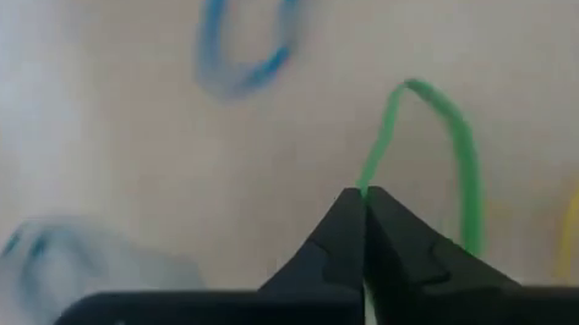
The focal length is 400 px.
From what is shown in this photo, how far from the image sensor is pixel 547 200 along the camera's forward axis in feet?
0.37

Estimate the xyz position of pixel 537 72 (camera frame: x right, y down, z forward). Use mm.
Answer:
(75, -27, 113)

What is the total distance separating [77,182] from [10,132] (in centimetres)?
3.9

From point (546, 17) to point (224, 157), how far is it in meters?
0.11

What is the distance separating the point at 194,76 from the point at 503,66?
104mm

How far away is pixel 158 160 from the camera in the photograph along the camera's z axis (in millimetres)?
152

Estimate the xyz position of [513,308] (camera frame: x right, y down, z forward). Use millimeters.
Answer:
(20, 13, 35)

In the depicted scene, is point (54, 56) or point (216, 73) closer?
point (216, 73)

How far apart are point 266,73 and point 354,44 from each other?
0.03 metres

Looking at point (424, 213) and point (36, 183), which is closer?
point (424, 213)

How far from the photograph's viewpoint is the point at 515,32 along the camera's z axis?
114 mm

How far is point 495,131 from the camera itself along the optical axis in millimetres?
118

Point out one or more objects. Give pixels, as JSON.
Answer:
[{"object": "green rubber band", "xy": [453, 158]}]

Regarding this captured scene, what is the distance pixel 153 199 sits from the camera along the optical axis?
0.15 m

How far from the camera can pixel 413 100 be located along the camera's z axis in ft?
0.41

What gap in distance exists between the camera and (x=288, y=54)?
0.14m

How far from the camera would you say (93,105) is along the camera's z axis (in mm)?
159

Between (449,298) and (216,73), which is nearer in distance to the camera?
(449,298)
